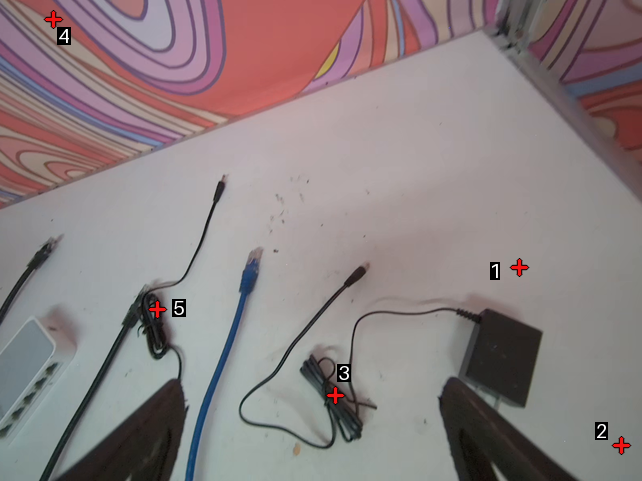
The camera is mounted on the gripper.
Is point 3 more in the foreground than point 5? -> yes
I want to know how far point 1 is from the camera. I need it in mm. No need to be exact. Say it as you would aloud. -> two hundred thirty-one millimetres
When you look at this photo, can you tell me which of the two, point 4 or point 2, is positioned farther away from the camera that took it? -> point 4
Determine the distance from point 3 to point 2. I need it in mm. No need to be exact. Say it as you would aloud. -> one hundred seventy-seven millimetres
